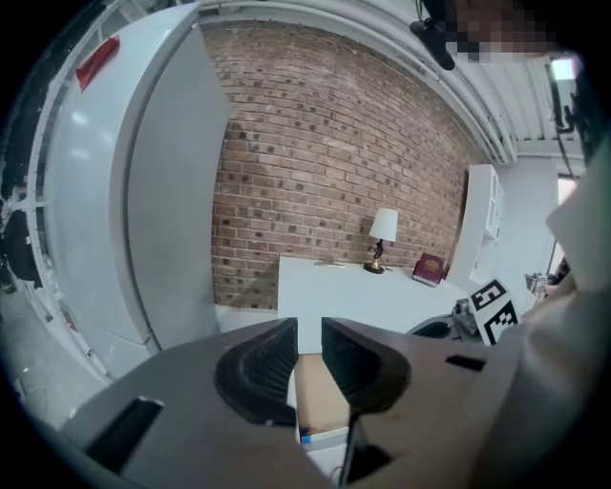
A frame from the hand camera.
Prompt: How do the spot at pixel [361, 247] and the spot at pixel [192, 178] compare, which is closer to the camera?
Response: The spot at pixel [192, 178].

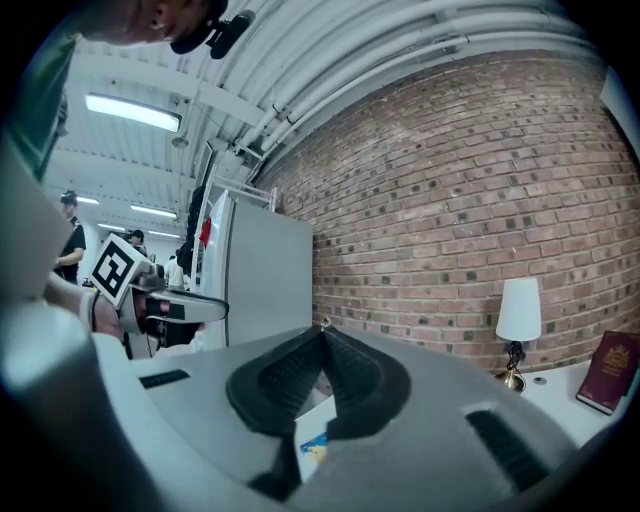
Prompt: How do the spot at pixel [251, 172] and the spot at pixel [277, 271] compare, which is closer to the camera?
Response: The spot at pixel [277, 271].

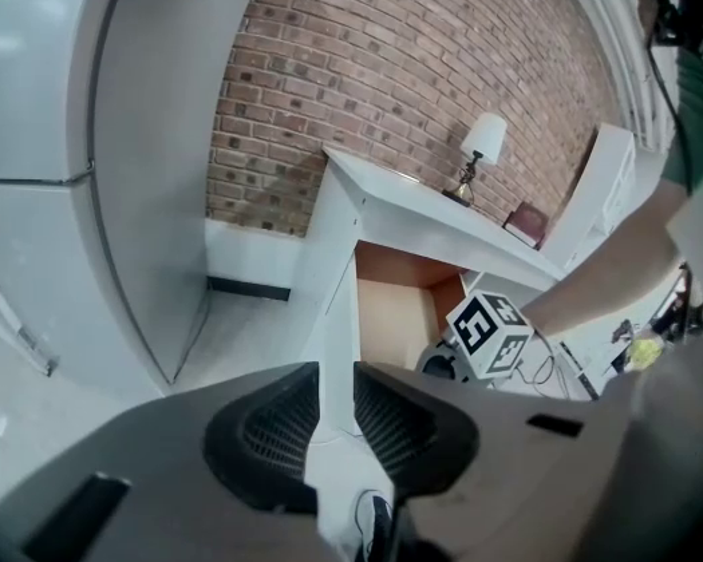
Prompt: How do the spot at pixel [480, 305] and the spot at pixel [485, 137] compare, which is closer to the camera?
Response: The spot at pixel [480, 305].

